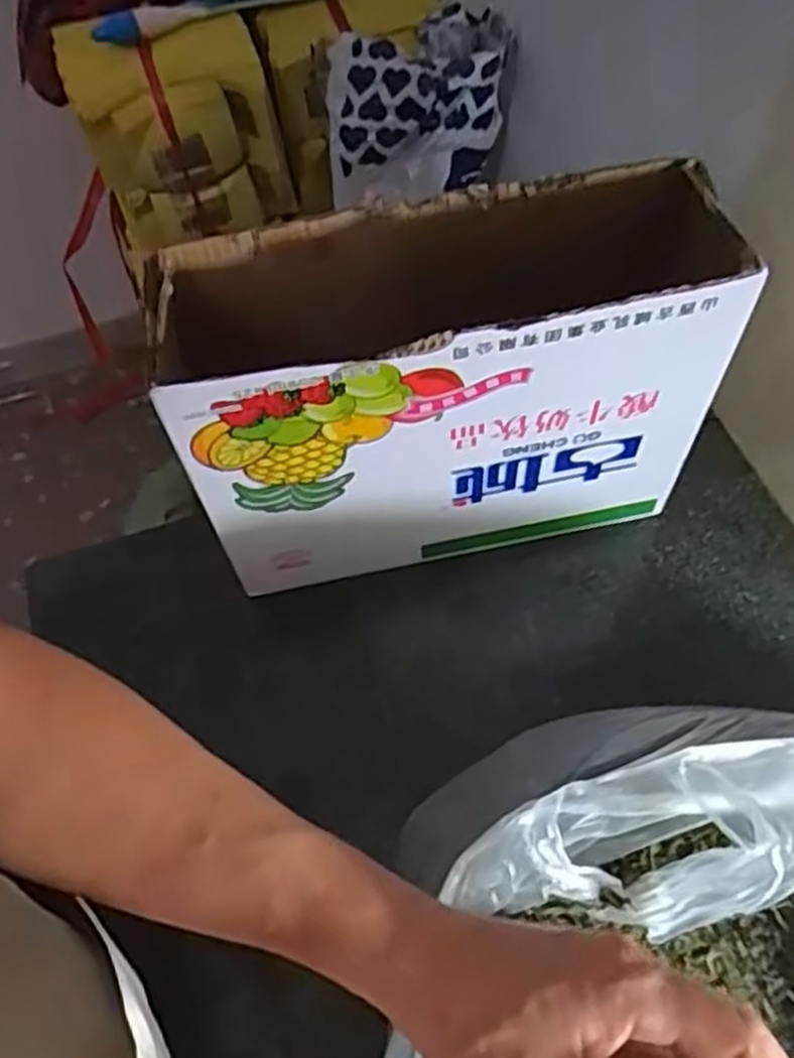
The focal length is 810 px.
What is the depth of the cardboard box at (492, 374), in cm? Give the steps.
Edges: (150, 401), (766, 275)
Physical size: about 44.6 cm
Apparent size = sqrt((766 - 150)^2 + (401 - 275)^2) = 629 px
Depth = focal length * physical size / apparent size = 810 * 44.6 / 629 = 57.4 cm
